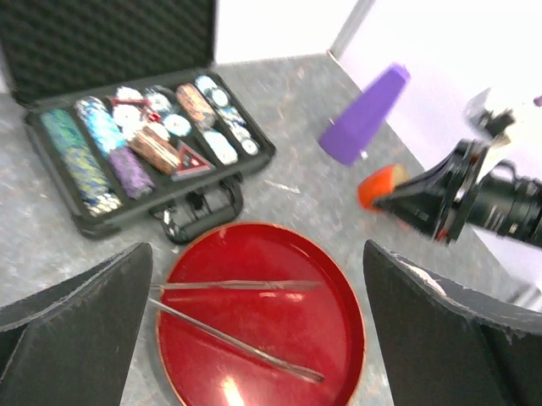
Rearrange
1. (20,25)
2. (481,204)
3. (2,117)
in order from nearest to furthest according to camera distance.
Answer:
1. (481,204)
2. (20,25)
3. (2,117)

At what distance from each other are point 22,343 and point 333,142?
2.306 feet

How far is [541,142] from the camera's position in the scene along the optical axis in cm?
68.4

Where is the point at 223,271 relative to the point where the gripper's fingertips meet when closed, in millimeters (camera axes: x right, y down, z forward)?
(-63, 82, 387)

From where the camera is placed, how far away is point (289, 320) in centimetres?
53.3

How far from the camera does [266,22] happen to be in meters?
0.78

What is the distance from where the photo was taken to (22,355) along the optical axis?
66 millimetres

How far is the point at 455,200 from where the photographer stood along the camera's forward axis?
377 mm

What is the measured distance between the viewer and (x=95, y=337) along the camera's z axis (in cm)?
9.6

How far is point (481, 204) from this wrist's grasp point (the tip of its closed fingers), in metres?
0.31

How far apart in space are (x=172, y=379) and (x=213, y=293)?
124 millimetres

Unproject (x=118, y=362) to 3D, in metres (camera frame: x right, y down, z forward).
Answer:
(-0.047, 0.050, 0.112)

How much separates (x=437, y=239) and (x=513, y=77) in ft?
1.56

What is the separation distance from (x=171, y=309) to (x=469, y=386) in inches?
16.21

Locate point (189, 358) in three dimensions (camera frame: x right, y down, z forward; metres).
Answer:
(-0.104, 0.197, 0.459)

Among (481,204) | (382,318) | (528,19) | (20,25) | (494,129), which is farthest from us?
(528,19)

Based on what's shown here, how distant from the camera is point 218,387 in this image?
45.5cm

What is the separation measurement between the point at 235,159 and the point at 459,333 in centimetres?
54.0

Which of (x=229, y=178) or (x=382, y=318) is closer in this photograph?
(x=382, y=318)

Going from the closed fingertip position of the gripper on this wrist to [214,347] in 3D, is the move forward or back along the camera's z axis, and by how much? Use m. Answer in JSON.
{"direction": "forward", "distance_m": 0.328}

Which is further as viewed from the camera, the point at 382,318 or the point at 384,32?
the point at 384,32

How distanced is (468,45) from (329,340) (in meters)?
0.63

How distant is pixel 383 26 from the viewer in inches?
33.91

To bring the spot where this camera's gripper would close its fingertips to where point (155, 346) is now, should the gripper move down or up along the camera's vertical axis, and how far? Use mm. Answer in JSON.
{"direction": "down", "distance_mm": 162}

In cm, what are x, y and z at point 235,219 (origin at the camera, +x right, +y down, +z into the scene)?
(-5.8, 2.6, 58.2)

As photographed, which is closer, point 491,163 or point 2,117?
point 491,163

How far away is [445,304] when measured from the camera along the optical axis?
0.09 m
